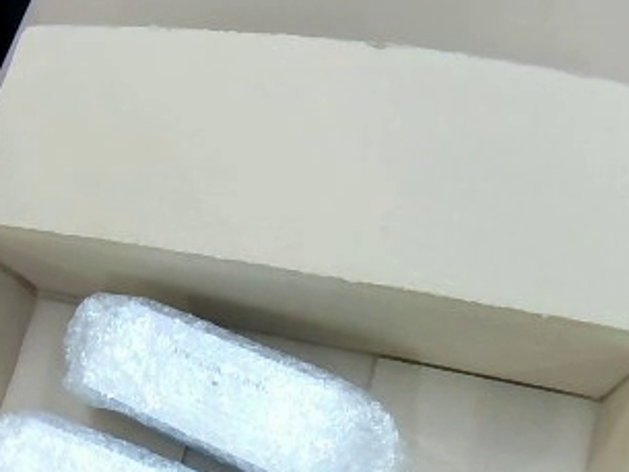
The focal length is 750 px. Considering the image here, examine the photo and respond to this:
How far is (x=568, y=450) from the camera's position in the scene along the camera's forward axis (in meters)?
0.368

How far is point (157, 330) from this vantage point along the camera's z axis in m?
0.341

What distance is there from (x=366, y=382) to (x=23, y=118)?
0.755ft

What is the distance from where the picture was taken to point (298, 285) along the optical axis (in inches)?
13.15

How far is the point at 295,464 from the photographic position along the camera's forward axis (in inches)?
12.10

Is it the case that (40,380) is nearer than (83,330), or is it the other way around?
(83,330)

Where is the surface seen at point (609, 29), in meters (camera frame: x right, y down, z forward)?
(0.206, -0.147, 0.482)

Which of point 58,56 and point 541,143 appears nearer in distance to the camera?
point 541,143

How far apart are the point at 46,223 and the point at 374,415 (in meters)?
0.178

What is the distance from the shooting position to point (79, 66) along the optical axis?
0.375 m

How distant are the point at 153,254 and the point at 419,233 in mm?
121

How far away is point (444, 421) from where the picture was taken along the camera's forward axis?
382 millimetres

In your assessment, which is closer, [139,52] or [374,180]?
[374,180]

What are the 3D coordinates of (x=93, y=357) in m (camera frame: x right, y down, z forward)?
(-0.105, 0.057, 0.340)

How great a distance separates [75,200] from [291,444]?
0.154 metres

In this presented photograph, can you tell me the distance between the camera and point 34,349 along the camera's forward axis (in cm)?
42.9

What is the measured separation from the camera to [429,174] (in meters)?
0.327

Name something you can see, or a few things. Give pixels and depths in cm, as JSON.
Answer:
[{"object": "cardboard box", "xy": [341, 196], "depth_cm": 32.8}]
